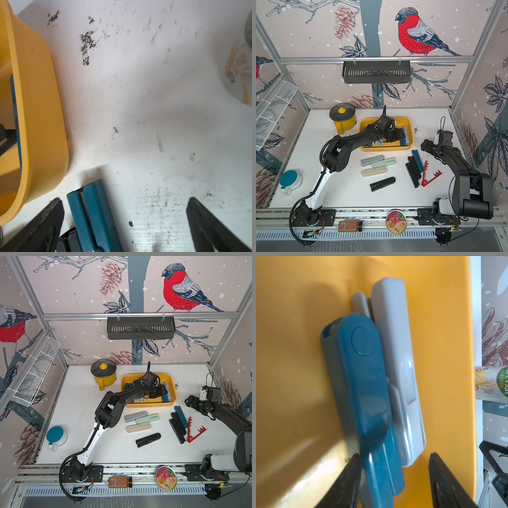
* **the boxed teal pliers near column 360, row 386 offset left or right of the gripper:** left: 21 mm
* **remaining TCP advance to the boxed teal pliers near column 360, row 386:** 13 mm
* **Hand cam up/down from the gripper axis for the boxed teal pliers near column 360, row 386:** up
